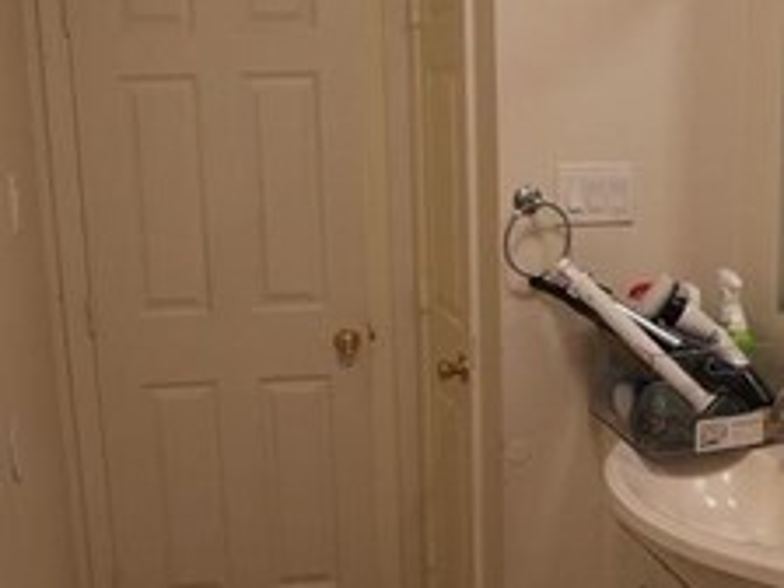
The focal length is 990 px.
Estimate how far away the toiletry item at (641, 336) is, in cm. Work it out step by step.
Edges: (557, 260), (712, 403)
Physical span: about 37.9 cm
Apparent span = sqrt((712 - 557)^2 + (403 - 260)^2) = 211 px
Depth = focal length * physical span / apparent span = 990 * 37.9 / 211 = 177.8 cm
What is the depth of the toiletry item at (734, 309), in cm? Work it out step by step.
Edges: (725, 266), (740, 351)
Physical span: about 17.2 cm
Apparent span = sqrt((740 - 725)^2 + (351 - 266)^2) = 86 px
Depth = focal length * physical span / apparent span = 990 * 17.2 / 86 = 198.0 cm
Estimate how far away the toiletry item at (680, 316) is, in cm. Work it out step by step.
Edges: (626, 296), (751, 360)
Physical span: about 26.5 cm
Apparent span = sqrt((751 - 626)^2 + (360 - 296)^2) = 140 px
Depth = focal length * physical span / apparent span = 990 * 26.5 / 140 = 187.4 cm
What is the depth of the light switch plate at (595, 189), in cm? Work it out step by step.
Edges: (555, 192), (635, 192)
Physical span: about 16.1 cm
Apparent span = 635 - 555 = 80 px
Depth = focal length * physical span / apparent span = 990 * 16.1 / 80 = 199.2 cm
